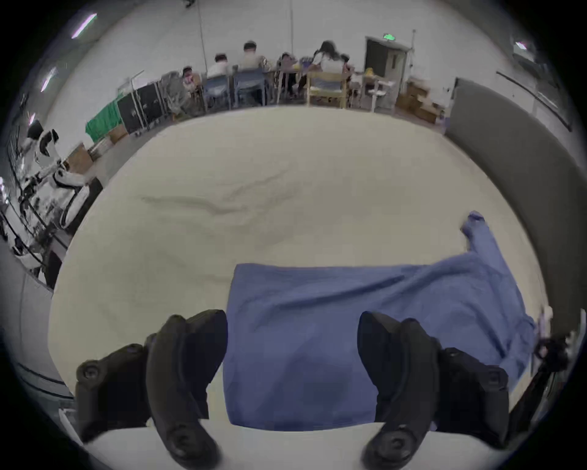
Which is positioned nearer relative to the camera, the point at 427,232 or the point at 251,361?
the point at 251,361

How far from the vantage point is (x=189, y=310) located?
21.0 cm

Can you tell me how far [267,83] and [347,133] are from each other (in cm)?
290.7

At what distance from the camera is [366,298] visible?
22.1 centimetres

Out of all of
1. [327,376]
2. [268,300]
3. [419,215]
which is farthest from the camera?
[419,215]

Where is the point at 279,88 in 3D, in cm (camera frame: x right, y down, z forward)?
(-25.0, -261.0, 235.7)

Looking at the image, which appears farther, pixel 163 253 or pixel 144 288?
pixel 163 253

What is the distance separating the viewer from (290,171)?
39.9cm

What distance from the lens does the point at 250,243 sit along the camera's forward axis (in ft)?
0.913

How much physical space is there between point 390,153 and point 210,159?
578mm

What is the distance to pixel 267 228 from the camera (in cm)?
29.6

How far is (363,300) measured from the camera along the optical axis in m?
0.219

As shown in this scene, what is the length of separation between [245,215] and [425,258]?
34.1cm

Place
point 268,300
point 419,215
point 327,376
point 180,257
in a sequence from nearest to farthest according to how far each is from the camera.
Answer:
point 327,376, point 268,300, point 180,257, point 419,215

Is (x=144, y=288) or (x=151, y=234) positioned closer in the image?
(x=144, y=288)

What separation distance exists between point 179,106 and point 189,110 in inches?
14.42

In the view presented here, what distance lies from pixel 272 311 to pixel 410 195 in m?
0.395

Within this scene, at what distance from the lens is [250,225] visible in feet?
0.985

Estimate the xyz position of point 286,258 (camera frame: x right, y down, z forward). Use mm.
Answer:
(-11, 34, 262)

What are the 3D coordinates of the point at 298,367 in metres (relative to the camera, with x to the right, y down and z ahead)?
(0.005, 0.156, 0.170)

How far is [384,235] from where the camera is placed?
0.940ft

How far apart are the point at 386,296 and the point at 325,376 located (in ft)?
0.453

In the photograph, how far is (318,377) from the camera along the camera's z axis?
161 mm
